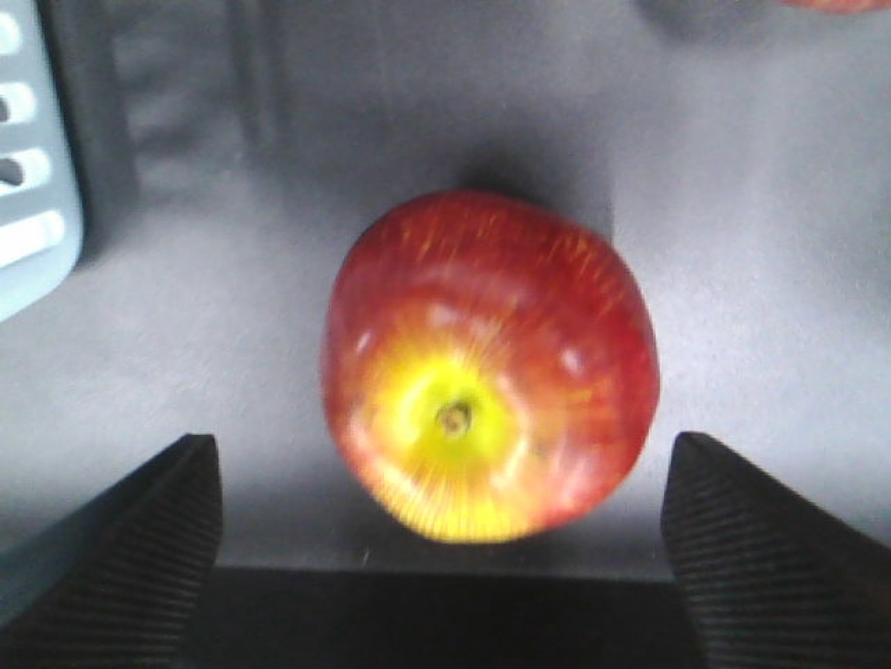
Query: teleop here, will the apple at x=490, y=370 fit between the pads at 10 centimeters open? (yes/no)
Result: Yes.
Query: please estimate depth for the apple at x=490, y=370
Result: 128 millimeters.
